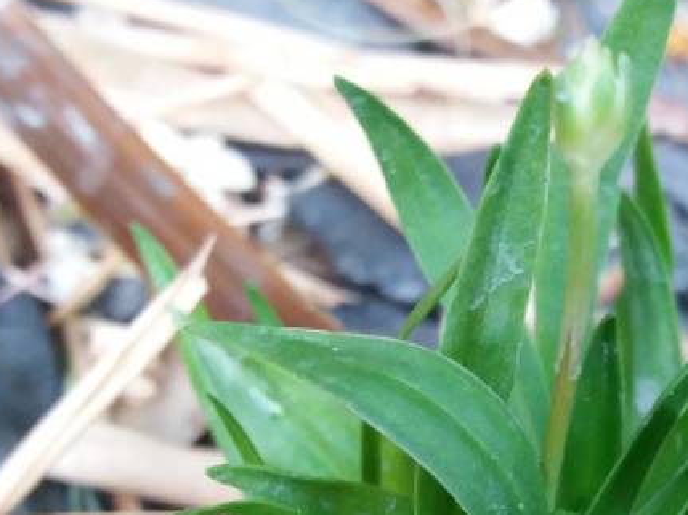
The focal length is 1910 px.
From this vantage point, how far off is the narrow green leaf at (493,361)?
Around 23.5 centimeters.

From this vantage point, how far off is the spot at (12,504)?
Around 33.5 centimeters.

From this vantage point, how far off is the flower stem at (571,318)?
Around 22.8 centimeters.

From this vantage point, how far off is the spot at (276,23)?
Around 44.6 centimeters.

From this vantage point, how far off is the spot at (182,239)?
Around 34.5 centimeters.

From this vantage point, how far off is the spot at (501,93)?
Around 43.3 centimeters.

